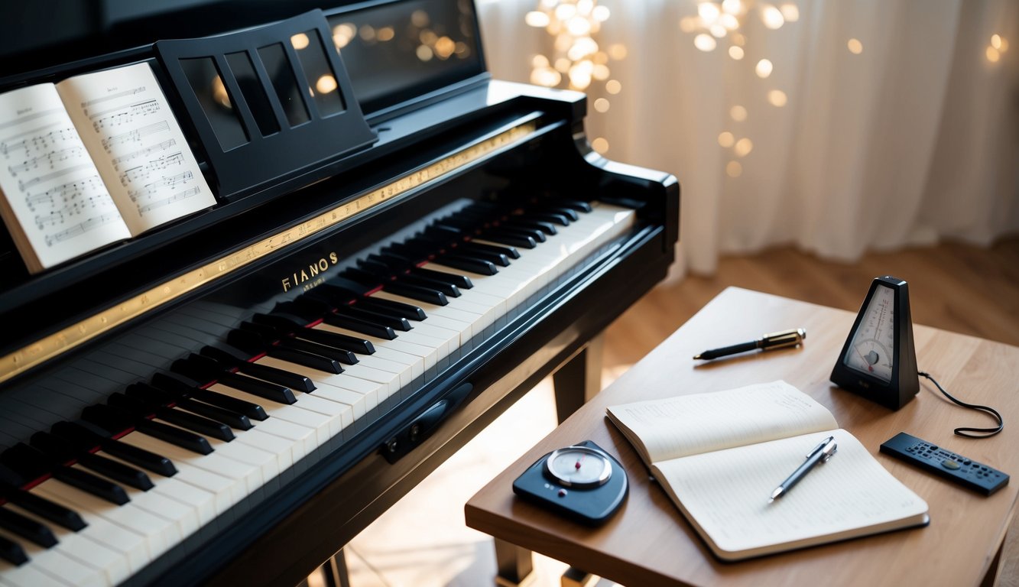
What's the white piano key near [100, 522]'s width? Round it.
0.03 meters
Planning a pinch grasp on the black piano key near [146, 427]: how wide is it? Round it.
0.01 meters
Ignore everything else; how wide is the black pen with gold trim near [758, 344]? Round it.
0.01 meters
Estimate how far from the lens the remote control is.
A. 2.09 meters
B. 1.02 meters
B
